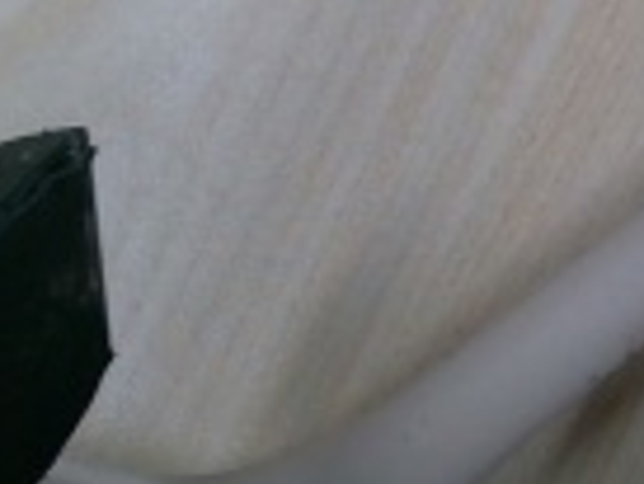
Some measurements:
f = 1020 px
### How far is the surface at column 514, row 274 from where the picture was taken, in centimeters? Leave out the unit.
13.6

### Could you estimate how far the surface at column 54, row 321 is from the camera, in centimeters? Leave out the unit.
9.2

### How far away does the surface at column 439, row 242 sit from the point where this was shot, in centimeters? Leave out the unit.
13.8

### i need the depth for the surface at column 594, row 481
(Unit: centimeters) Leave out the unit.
13.0

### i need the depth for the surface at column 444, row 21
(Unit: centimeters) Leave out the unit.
14.3

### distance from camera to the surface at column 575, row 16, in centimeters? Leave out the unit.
14.0

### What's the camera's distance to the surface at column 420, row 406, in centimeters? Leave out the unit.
13.2

